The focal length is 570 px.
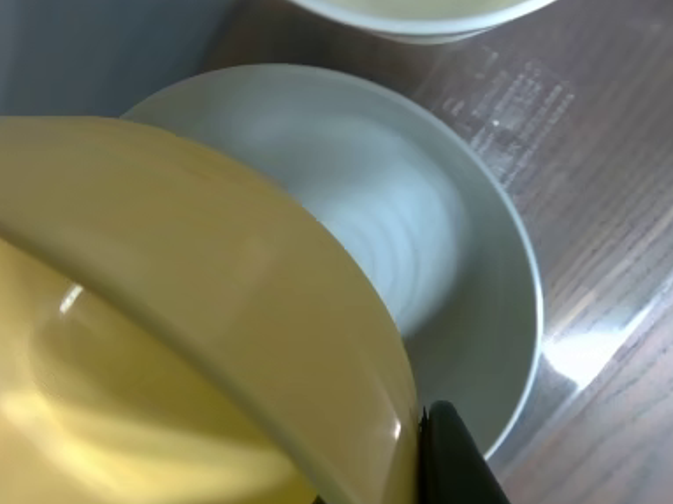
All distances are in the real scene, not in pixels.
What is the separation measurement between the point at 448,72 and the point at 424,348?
84 mm

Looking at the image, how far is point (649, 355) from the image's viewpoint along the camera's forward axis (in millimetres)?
178

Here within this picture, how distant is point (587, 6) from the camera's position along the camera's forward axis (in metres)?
0.153

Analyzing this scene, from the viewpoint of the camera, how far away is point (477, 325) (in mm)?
168

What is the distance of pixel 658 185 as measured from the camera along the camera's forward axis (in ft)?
0.534

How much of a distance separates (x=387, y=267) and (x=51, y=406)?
92 millimetres

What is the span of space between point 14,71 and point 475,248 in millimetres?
155

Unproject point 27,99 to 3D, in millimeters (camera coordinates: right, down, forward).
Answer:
(-98, -49, 193)

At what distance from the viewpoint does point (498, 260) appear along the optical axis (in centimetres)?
16.1

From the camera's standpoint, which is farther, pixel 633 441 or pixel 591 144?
pixel 633 441

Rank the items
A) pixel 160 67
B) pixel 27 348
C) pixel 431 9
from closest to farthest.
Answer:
pixel 27 348, pixel 431 9, pixel 160 67

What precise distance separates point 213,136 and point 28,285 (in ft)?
0.207

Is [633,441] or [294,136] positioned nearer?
[294,136]

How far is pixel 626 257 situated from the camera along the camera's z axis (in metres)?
0.170

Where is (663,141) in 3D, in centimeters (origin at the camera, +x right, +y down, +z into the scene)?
(9.8, -3.3, 15.9)

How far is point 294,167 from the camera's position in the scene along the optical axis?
167 mm

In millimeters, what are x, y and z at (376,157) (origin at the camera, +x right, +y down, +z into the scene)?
(12, -27, 164)

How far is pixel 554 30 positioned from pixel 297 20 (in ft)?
0.248

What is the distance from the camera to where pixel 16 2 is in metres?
0.185

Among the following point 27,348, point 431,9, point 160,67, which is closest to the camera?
point 27,348

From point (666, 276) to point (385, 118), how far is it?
0.335ft

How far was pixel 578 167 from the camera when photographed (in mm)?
166
